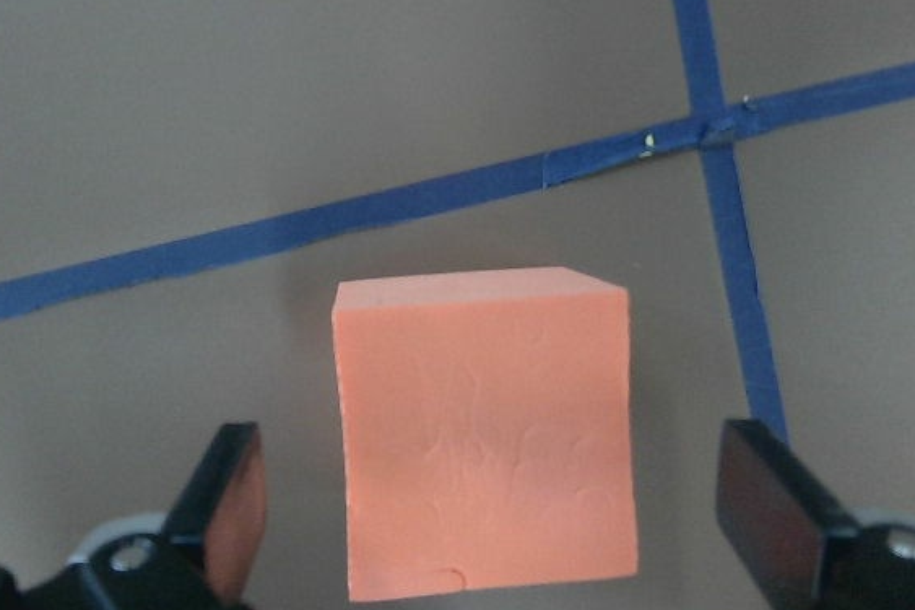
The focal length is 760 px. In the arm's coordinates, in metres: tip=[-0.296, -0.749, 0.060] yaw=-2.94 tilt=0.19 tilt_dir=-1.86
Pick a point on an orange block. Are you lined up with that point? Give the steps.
Orange block: at (483, 381)
Where the gripper would land: (489, 442)
Gap right in the image ≈ -0.001 m
Gap up in the image ≈ 0.014 m
Image right, in the arm's axes = (cos(yaw), sin(yaw)) = (cos(-2.94), sin(-2.94)) = (-0.980, -0.200)
Image up, in the arm's axes = (-sin(yaw), cos(yaw)) = (0.200, -0.980)
Move = gap right × image right + gap up × image up = -0.001 × (-0.980, -0.200) + 0.014 × (0.200, -0.980) = (0.004, -0.014) m
Target = tip + move = (-0.296, -0.749) + (0.004, -0.014) = (-0.292, -0.763) m
Distance to move = √(0.004² + (-0.014)²) = 0.015 m
Lined up (within 0.02 m)? 0.015 < 0.02, so yes
